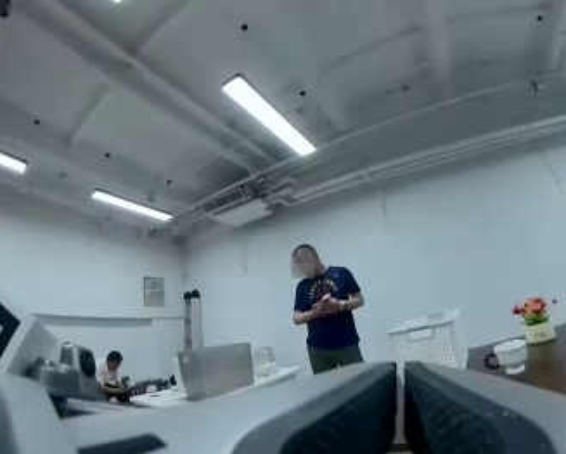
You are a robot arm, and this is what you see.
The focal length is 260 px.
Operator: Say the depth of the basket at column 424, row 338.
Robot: 730 millimetres.
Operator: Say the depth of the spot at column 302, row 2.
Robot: 2202 millimetres.
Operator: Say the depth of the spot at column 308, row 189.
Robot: 3652 millimetres.
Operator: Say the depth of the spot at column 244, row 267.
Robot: 4864 millimetres.
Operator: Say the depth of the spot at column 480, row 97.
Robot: 2553 millimetres.
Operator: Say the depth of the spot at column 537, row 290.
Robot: 1994 millimetres.
